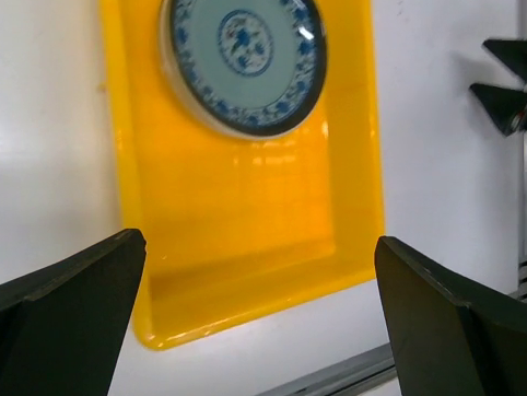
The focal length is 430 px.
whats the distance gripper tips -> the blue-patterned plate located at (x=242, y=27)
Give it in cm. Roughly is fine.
About 25 centimeters.

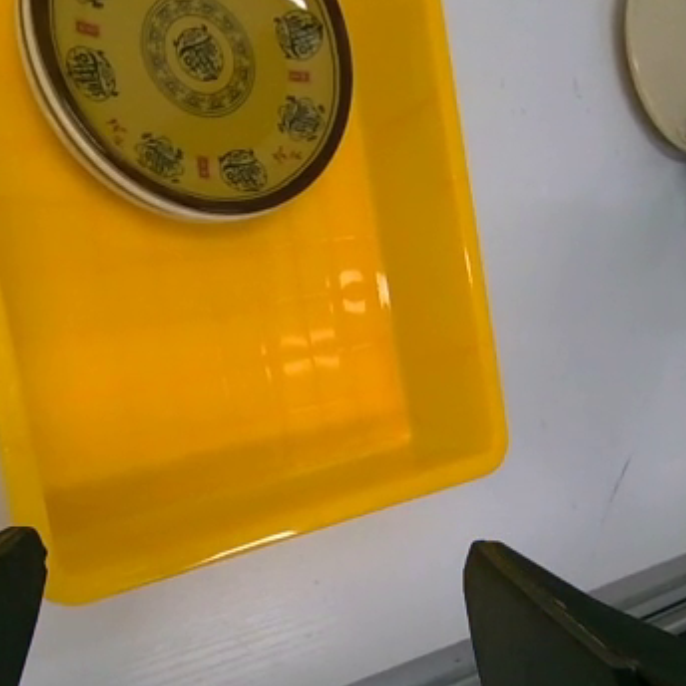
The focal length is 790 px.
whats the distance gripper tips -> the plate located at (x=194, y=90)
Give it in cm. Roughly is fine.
About 27 centimeters.

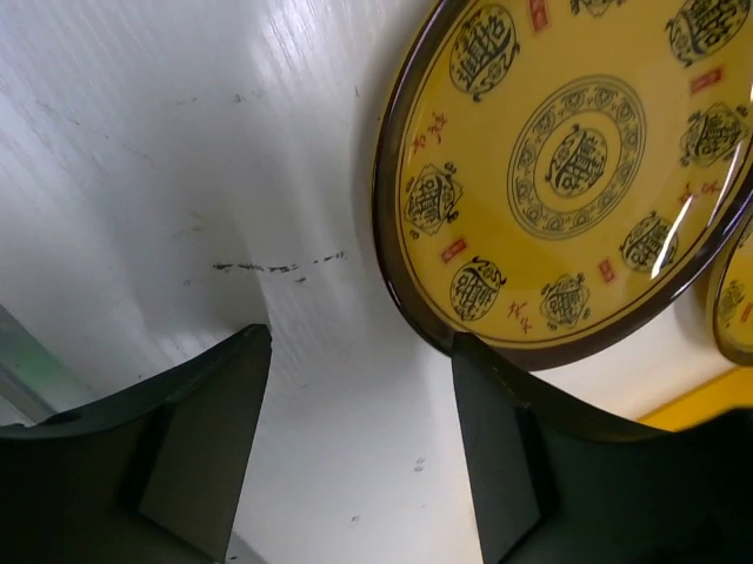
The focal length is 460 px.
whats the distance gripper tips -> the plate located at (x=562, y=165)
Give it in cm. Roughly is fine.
About 9 centimeters.

